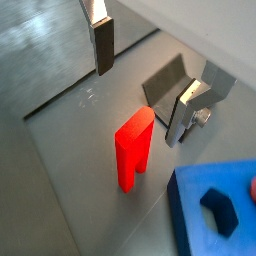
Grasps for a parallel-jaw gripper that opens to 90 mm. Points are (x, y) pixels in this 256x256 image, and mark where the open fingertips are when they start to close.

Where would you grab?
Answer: [[111, 173], [156, 121]]

